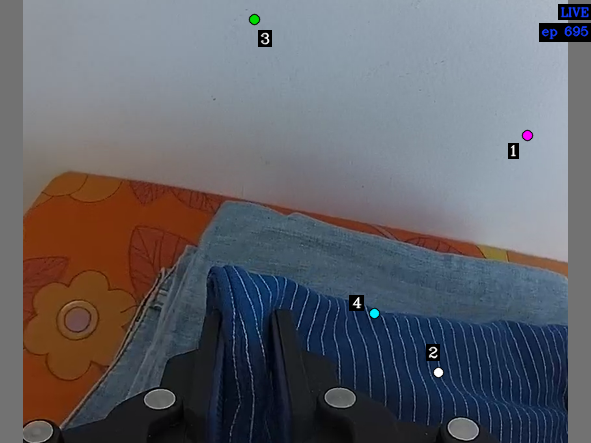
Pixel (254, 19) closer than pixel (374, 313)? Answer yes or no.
no
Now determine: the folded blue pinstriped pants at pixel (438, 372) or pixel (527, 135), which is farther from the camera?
pixel (527, 135)
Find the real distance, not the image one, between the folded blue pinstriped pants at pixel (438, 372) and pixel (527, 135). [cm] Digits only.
16.5
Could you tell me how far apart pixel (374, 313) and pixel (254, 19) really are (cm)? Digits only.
15.2
